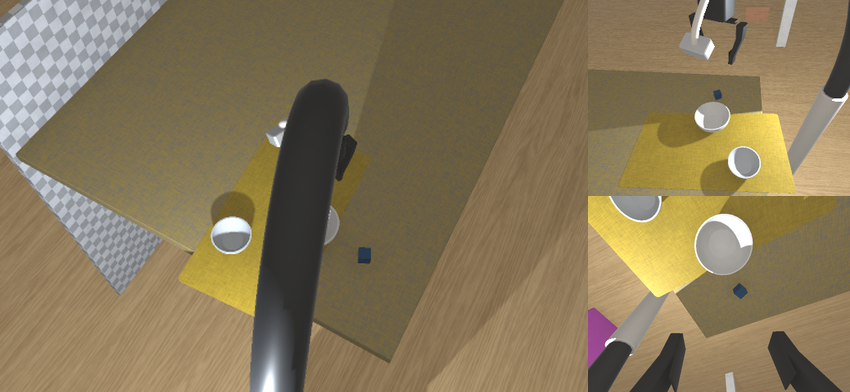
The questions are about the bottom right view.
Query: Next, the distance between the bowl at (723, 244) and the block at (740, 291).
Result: ~11.7 cm
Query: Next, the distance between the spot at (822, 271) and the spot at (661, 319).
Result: ~159.5 cm
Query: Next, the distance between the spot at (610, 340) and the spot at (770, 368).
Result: ~243.8 cm
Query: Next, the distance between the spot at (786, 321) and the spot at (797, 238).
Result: ~161.5 cm
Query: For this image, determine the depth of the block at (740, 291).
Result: ~32.1 cm
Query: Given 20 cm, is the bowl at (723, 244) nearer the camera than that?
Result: no
